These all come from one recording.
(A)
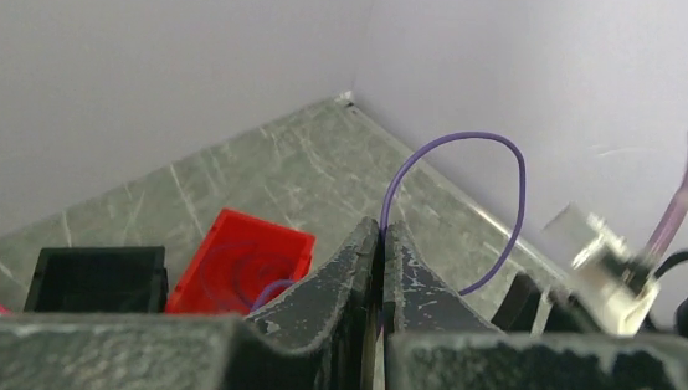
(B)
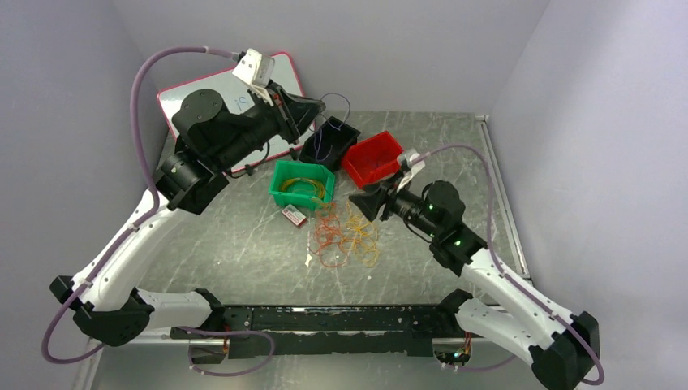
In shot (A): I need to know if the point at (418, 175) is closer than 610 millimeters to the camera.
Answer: no
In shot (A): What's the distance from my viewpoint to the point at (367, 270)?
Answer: around 105 millimeters
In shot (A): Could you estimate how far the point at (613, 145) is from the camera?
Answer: around 707 millimeters
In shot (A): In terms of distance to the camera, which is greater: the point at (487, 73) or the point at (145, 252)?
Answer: the point at (487, 73)
